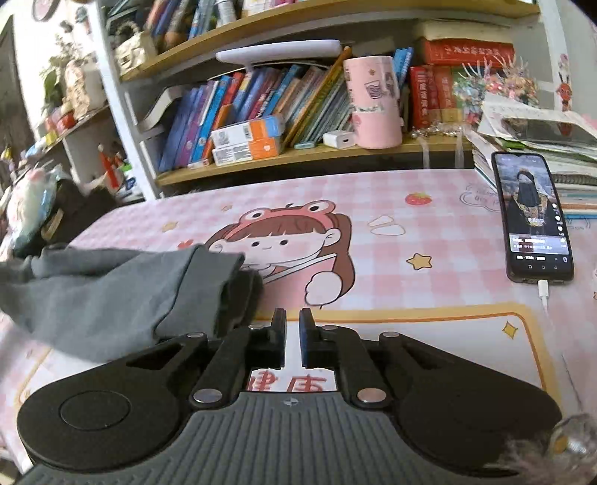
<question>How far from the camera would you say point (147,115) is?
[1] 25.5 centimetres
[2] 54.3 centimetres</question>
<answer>[2]</answer>
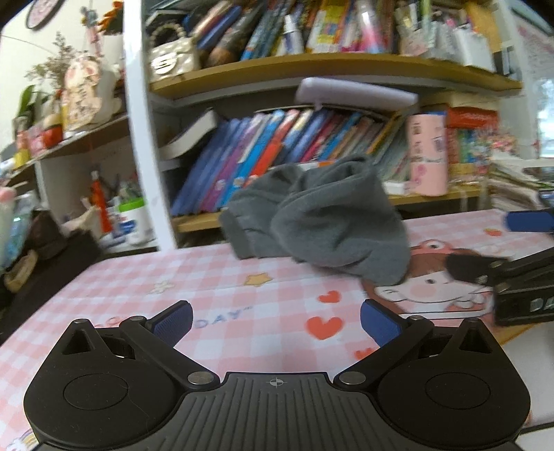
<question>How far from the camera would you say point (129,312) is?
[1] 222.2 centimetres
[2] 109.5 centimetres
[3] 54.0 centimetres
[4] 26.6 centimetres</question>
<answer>[4]</answer>
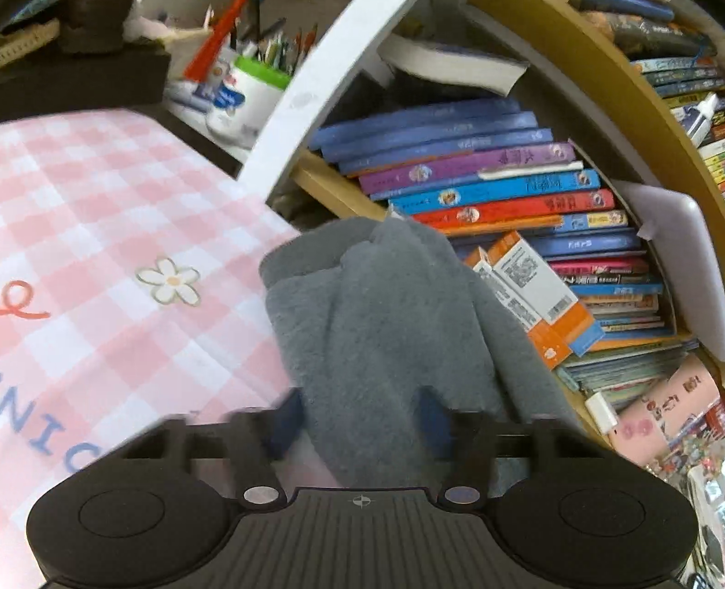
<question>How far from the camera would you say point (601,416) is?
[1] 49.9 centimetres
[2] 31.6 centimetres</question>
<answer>[2]</answer>
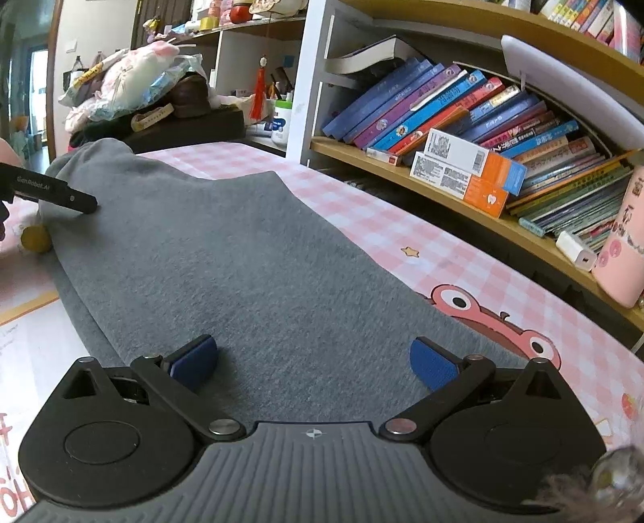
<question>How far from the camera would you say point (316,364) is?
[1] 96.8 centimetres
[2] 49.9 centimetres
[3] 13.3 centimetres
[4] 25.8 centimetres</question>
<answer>[3]</answer>
